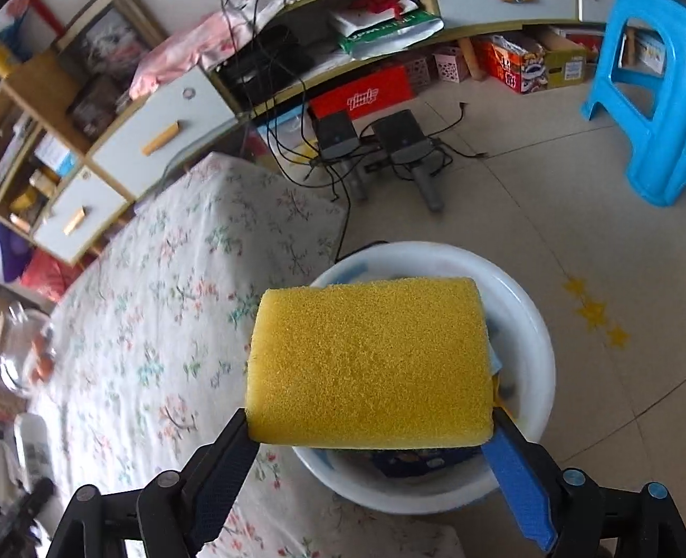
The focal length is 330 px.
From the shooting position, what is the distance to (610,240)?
18.11 inches

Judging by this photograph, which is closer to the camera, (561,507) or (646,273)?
(561,507)

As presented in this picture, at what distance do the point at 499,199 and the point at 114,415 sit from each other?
2.342 ft

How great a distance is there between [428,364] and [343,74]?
2.920 feet

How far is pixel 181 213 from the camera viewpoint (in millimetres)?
364

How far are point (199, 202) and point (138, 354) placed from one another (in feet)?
0.608

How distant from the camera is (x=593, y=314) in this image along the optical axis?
419 mm

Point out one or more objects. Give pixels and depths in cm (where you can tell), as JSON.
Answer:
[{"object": "white bin", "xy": [533, 334], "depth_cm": 19.0}, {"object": "yellow sponge", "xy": [369, 366], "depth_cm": 9.8}, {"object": "blue plastic stool", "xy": [680, 96]}]

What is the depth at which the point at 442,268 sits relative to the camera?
0.804 feet

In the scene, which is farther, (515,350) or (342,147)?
(342,147)

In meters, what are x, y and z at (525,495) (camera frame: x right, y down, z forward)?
(0.045, 0.052, 0.057)

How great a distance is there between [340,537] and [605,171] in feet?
2.659

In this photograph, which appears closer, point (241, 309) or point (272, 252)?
point (241, 309)

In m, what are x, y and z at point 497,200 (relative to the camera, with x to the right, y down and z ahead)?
(0.302, -0.166, 0.587)

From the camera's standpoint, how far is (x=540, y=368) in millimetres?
176

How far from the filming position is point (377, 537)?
0.202m

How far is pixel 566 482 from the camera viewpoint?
0.053 m

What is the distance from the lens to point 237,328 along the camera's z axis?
0.248m
